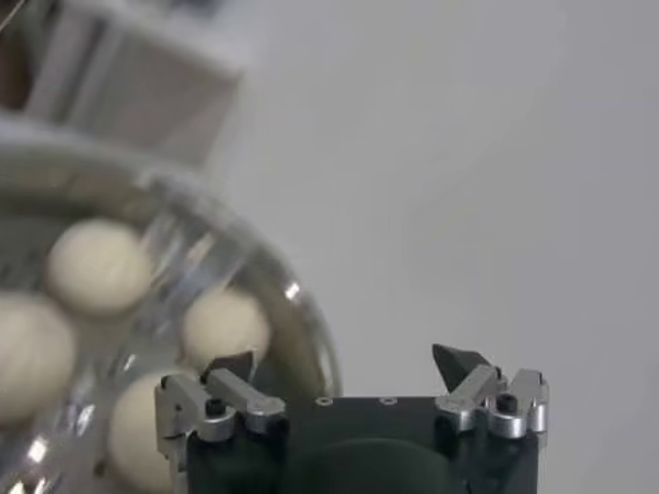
Between the point at <129, 404> and the point at <556, 208>, the nearer to the camera turns out to be the point at <129, 404>.
The estimated depth of the point at <446, 246> from the camera is 56.1cm.
The point at <356, 240> sits 65.2cm from the camera.
The actual distance between the point at <591, 86> and the point at <129, 404> is close to 52.5cm.
Measured in 3D, the distance from the point at <356, 240> to the point at <446, 246> is 14.1cm.
